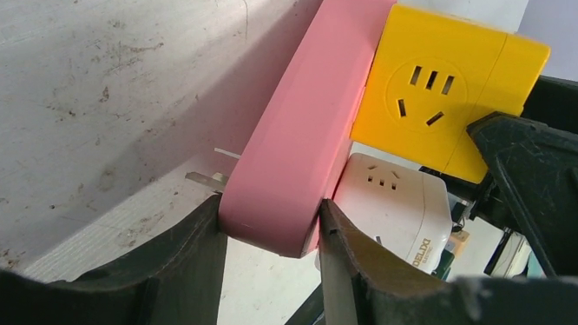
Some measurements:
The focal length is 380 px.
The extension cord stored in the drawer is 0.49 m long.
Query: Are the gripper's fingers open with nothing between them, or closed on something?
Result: The gripper is closed on an object.
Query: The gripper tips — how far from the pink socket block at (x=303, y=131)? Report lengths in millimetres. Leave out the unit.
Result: 34
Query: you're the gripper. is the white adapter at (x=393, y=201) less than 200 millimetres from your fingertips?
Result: yes
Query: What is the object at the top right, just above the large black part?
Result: a yellow power socket cube
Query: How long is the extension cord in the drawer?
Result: 0.49 m
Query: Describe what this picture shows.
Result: Black gripper fingers hold a pink block with metal prongs above a speckled, pale surface, with yellow and white socket adapters beside it.
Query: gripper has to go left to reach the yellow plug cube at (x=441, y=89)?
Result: no
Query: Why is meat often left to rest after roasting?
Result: Resting helps the meat keep its juices when it is cut.
